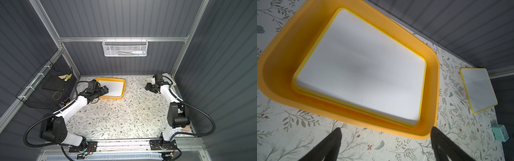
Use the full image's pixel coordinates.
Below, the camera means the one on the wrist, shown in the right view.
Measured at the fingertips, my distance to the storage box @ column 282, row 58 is 19.6 centimeters.
